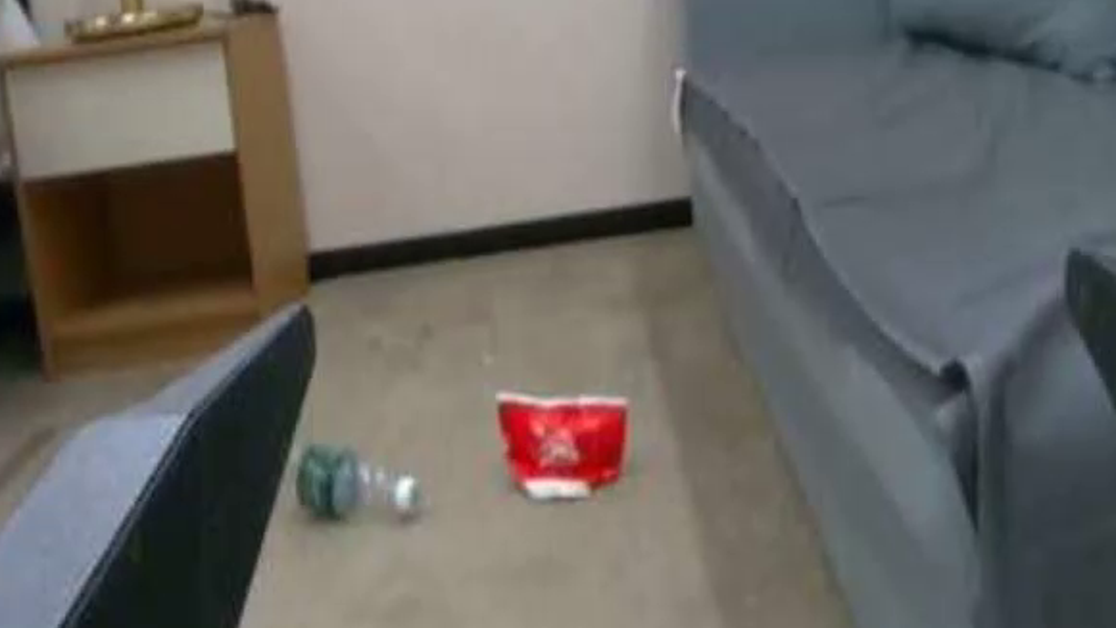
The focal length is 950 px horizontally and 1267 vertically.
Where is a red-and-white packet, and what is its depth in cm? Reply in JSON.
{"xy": [563, 442], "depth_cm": 115.4}
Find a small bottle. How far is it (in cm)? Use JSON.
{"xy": [340, 484], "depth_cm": 113.7}
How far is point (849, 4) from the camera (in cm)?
179.9
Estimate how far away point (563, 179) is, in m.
2.026
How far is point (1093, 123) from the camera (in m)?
0.963
